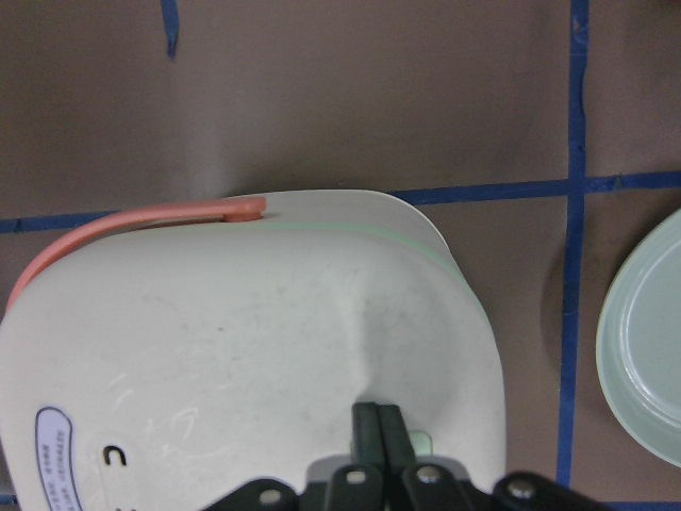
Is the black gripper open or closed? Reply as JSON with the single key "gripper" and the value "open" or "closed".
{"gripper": "closed"}
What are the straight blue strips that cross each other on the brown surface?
Strips of tape
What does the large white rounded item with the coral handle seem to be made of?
Plastic
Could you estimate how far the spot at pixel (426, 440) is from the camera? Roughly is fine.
154 mm
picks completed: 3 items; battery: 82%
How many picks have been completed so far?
3 items have been picked so far.
